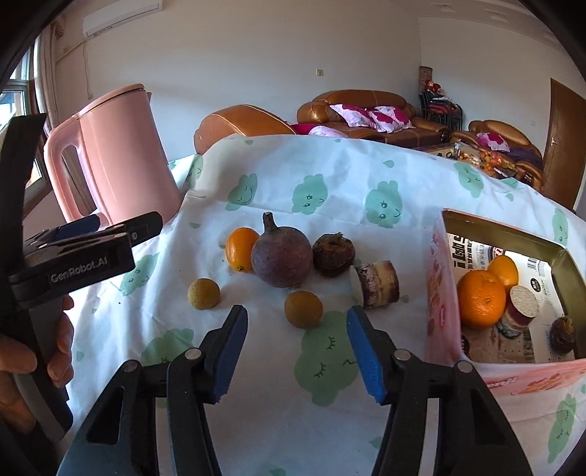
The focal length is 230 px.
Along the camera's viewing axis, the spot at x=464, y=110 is 250.8 centimeters out.
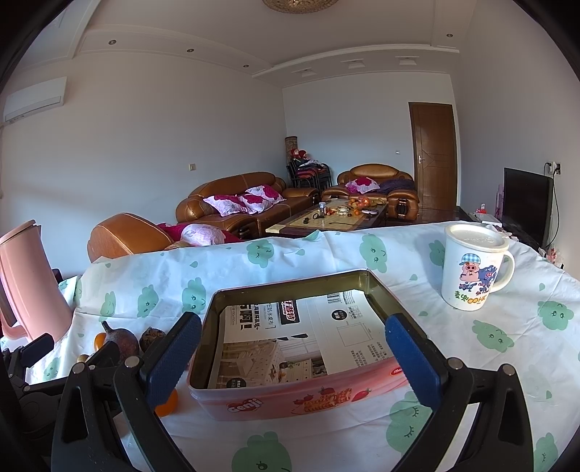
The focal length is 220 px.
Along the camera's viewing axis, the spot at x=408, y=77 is 287.5 centimeters out.
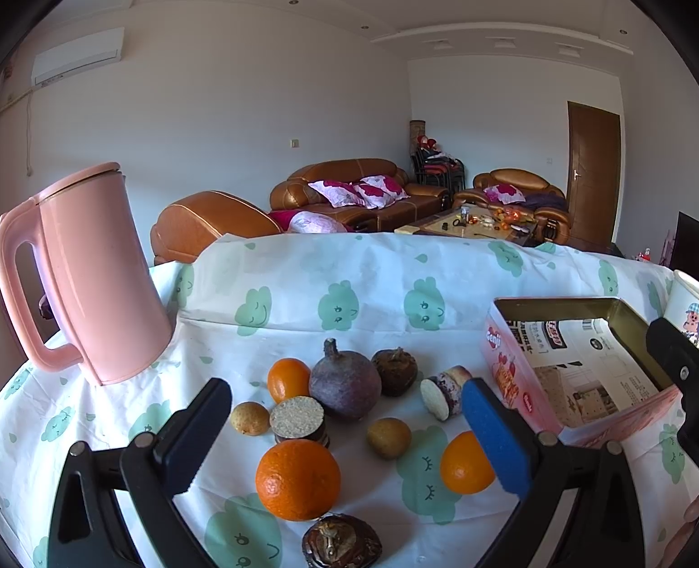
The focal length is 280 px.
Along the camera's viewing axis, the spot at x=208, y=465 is 13.6 centimeters out.
